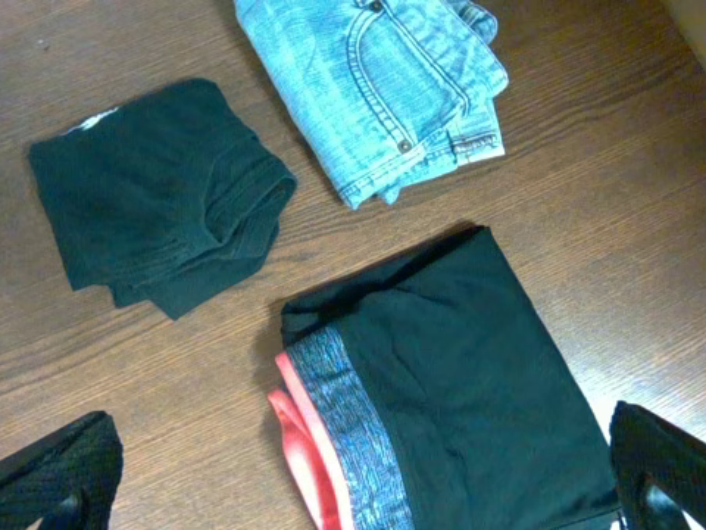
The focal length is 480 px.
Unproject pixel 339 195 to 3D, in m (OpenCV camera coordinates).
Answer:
(-0.011, -0.055, 0.375)

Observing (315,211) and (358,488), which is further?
(315,211)

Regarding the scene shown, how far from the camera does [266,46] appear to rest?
0.355m

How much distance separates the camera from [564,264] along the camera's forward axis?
1.230 feet

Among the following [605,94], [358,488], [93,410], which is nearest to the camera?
[358,488]

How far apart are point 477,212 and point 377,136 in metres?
0.102

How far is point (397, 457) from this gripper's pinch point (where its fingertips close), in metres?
0.228

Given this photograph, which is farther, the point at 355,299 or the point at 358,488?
the point at 355,299

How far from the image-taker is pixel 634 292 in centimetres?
37.4

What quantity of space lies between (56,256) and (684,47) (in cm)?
54.6

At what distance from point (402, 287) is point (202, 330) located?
15.1 cm

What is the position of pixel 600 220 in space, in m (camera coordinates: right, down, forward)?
(0.198, -0.036, 0.383)

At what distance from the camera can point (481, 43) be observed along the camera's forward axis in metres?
0.345

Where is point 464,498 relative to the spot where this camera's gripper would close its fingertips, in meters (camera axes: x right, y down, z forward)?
(0.074, 0.117, 0.216)

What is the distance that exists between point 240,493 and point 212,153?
24.3 centimetres

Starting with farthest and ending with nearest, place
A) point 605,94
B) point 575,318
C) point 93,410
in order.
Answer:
1. point 605,94
2. point 575,318
3. point 93,410

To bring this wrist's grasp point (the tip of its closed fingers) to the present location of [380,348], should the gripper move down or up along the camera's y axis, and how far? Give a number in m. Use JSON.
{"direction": "down", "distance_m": 0.022}

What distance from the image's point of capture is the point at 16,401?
336 mm

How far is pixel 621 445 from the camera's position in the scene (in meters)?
0.088

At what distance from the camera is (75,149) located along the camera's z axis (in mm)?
341

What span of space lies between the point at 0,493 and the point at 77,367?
32.0 cm

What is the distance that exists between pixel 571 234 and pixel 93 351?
14.74 inches

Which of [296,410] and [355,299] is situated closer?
[296,410]

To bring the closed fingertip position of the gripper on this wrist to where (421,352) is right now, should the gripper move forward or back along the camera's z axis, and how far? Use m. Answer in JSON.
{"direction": "forward", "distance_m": 0.239}

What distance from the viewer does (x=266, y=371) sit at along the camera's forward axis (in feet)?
1.145

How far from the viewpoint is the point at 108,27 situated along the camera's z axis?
391 mm

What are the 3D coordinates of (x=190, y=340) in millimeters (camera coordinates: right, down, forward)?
(-120, 56, 350)
